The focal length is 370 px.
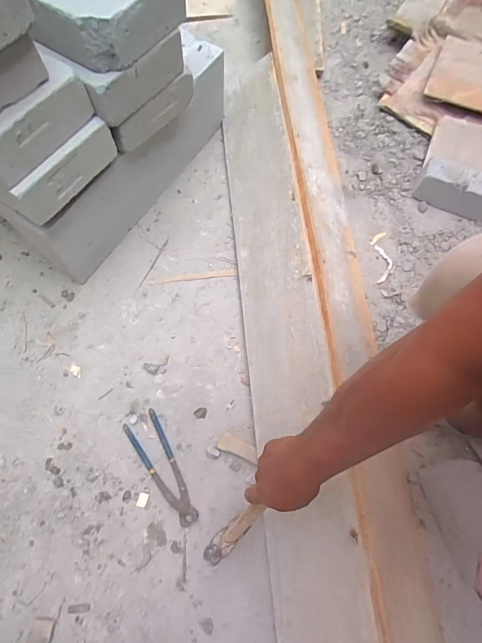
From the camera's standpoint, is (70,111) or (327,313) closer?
(70,111)

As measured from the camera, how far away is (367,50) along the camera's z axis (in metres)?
1.11

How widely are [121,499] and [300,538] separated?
0.33 metres

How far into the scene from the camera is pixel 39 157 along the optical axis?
56.2 cm

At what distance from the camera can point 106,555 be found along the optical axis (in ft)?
2.13

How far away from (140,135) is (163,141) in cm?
14.8

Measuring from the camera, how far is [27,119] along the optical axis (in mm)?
529

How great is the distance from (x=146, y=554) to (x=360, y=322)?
59.8cm

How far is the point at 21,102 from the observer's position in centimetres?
52.7

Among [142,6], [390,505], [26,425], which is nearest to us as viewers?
[142,6]

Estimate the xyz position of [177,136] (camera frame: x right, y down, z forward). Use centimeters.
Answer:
(-15.5, -45.3, 90.3)

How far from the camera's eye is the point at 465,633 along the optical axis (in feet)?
2.07

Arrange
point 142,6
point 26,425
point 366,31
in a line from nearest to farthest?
point 142,6, point 26,425, point 366,31

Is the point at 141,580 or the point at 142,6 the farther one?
the point at 141,580

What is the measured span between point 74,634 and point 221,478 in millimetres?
336

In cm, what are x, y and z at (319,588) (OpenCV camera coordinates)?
(12.1, 41.2, 56.9)

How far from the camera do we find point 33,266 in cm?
84.9

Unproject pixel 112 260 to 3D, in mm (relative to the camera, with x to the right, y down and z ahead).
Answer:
(-297, -142, 854)

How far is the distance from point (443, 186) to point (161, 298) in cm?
70.8

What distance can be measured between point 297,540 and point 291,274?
0.47m

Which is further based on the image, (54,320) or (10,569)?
(54,320)

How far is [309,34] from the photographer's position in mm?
1085

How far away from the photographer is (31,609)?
2.030ft
